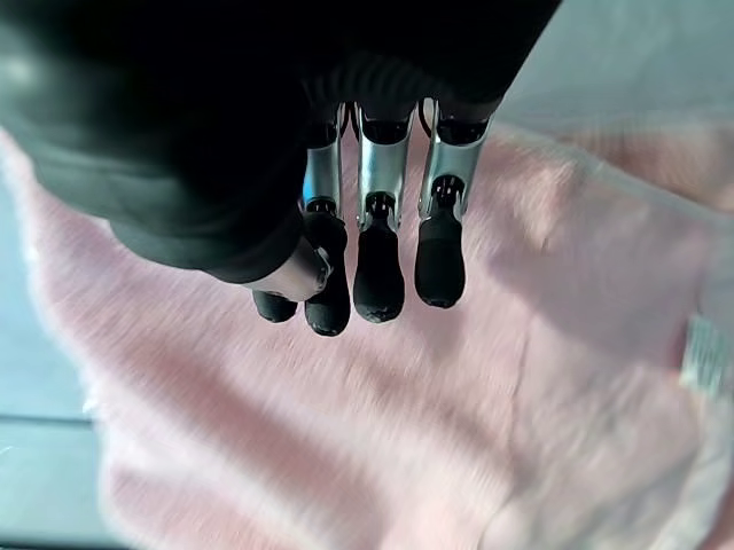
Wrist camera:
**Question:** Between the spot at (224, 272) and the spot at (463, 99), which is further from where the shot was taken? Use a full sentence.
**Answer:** For the spot at (463, 99) versus the spot at (224, 272), the deeper object is the spot at (463, 99).

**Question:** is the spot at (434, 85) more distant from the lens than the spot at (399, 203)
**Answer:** no

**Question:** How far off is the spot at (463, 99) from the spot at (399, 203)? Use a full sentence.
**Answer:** From the spot at (399, 203) to the spot at (463, 99) it is 1.5 inches.

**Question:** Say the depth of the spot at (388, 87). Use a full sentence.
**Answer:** The distance from the camera to the spot at (388, 87) is 3.4 inches.

